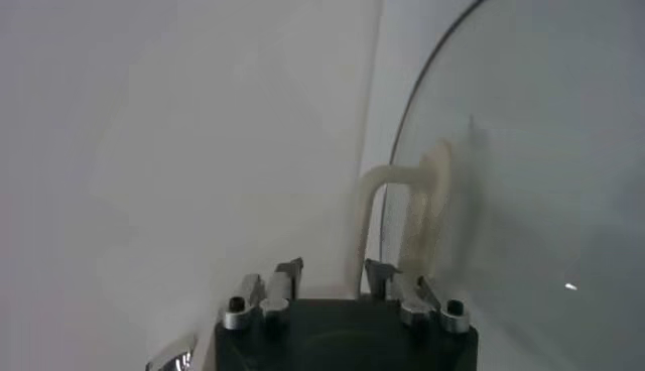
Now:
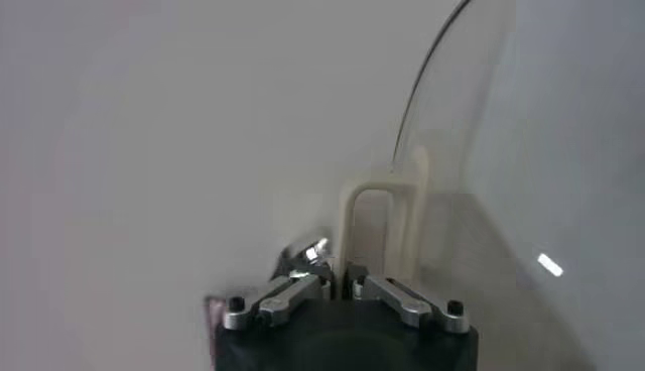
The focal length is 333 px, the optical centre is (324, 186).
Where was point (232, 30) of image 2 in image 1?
[67, 128]
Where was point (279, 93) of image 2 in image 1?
[125, 191]
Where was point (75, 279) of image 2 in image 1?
out of view
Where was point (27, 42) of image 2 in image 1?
out of view
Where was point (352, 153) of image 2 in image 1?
[213, 253]
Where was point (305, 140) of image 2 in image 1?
[160, 240]
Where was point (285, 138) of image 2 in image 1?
[137, 239]
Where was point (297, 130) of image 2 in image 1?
[150, 230]
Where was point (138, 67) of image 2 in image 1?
out of view
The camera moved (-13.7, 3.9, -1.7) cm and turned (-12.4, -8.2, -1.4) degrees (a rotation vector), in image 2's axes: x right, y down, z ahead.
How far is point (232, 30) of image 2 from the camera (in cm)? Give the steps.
Same point in image 1: (67, 128)
Lens distortion: small
Without the rotation = (67, 128) rotated by (12.4, 8.2, 1.4) degrees = (125, 53)
Shift in x = 125 − 232 = -107 px
Pixels from centre = 125 − 324 = -199 px
Depth = (focal length × move right − pixels from centre × move ahead) / shift = (333 × (-13.7) − (-199) × (-1.7)) / (-107) = (-4562.1 − 338.3) / (-107) = -4900.4 / (-107) = 45.8 cm
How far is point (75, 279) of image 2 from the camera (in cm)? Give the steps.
Same point in image 1: out of view, so can't triangulate
Depth by eye ≈ 67.7 cm
